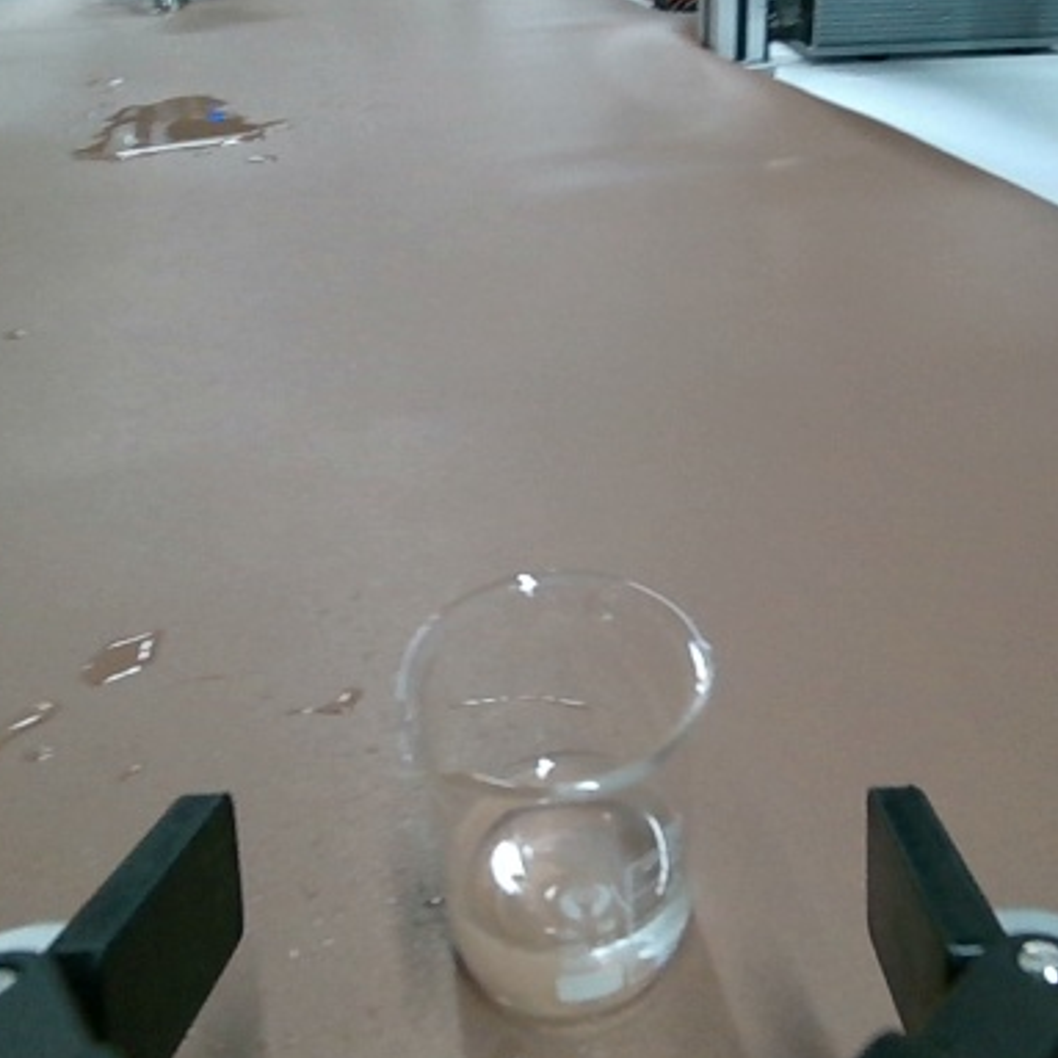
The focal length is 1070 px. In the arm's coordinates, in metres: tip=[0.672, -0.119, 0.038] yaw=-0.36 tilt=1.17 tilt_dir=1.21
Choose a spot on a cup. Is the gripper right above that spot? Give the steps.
Cup: pixel (553, 830)
Spot straight below the gripper: (566, 947)
Offset right in the image: about -0.004 m
Offset up in the image: about 0.030 m
Image right, in the arm's axes = (cos(yaw), sin(yaw)) = (cos(-0.36), sin(-0.36)) = (0.936, -0.352)
Image up, in the arm's axes = (-sin(yaw), cos(yaw)) = (0.352, 0.936)
Move = offset right * image right + offset up * image up = -0.004 * (0.936, -0.352) + 0.030 * (0.352, 0.936) = (0.007, 0.029) m
New position = tip + move = (0.672, -0.119) + (0.007, 0.029) = (0.679, -0.090) m
Distance to move = sqrt(0.007^2 + 0.029^2) = 0.030 m
Lined up (within 0.02 m)? 0.030 >= 0.02, so no
